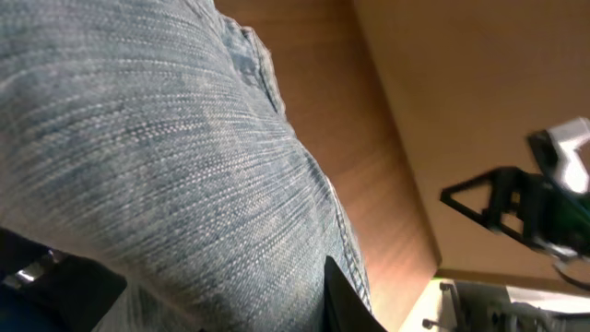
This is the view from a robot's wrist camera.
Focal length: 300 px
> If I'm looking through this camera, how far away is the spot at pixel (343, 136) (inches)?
25.5
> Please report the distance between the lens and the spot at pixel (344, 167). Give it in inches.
24.9
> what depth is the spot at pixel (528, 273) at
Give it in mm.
692
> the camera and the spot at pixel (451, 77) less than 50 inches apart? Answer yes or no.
yes
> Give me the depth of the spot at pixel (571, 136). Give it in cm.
30.7
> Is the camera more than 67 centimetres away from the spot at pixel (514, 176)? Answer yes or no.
no
